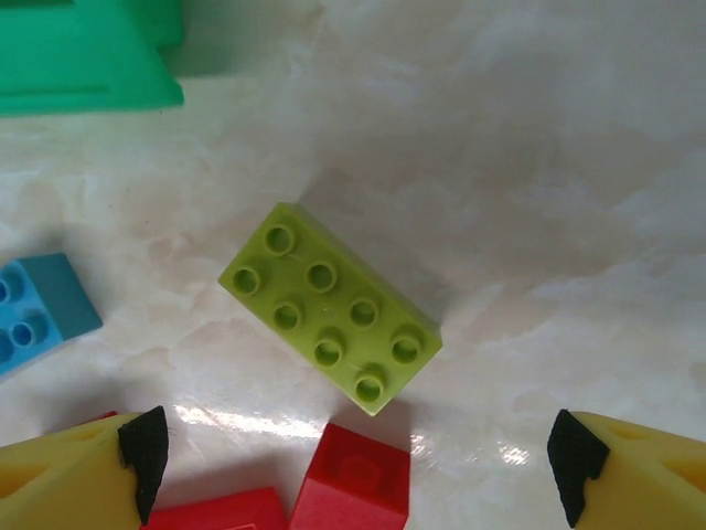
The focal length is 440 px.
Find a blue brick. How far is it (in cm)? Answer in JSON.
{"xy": [47, 309], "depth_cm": 14.3}
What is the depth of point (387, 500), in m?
0.125
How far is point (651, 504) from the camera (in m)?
0.064
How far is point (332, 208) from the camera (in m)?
0.144
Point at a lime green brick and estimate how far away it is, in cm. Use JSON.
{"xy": [300, 281], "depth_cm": 12.8}
